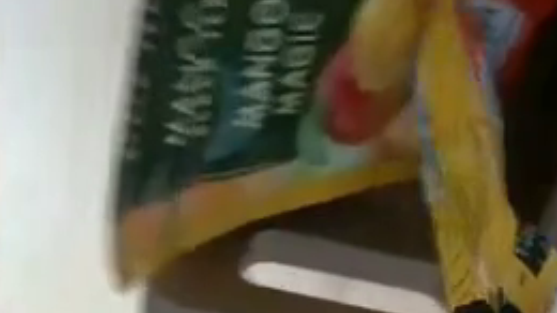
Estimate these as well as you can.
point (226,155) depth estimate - 5.2 inches
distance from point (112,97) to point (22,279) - 2.3 inches
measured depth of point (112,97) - 6.7 inches
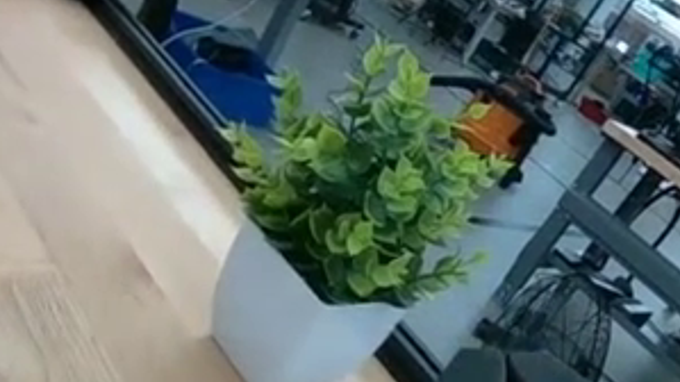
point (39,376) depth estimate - 11.8 inches
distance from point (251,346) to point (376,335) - 2.3 inches
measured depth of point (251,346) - 13.5 inches
